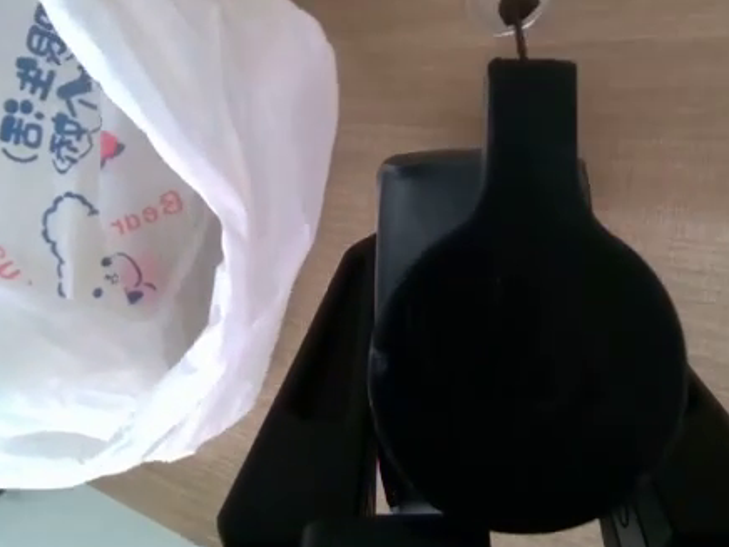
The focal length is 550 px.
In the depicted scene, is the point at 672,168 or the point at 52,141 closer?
the point at 672,168

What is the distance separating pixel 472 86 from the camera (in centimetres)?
33.2

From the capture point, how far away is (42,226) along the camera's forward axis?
373 millimetres

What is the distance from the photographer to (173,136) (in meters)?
0.242

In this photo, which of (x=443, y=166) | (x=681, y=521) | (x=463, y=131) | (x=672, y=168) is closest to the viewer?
(x=681, y=521)

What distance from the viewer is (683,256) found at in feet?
0.826

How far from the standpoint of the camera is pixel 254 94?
290 millimetres

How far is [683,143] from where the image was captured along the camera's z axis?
0.261m

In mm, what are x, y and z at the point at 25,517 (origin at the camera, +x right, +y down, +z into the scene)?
(-1023, 746, 1757)

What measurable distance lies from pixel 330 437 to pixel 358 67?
1.140 ft

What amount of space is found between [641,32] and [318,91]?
185 mm

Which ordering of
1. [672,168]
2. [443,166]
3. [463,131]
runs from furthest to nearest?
[463,131], [672,168], [443,166]

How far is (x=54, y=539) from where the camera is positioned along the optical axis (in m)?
1.664

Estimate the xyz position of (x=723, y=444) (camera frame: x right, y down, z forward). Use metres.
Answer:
(0.050, 0.024, 0.071)

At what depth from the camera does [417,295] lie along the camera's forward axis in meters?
0.063

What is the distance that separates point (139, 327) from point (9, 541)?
184.5 cm

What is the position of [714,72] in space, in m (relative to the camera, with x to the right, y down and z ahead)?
(0.177, -0.102, 0.259)

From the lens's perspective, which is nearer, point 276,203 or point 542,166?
point 542,166

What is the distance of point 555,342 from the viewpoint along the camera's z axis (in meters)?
0.059

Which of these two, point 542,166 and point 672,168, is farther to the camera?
point 672,168

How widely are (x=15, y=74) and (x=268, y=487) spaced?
372 mm

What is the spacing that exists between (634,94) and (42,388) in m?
0.371

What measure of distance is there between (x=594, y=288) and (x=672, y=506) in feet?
0.099
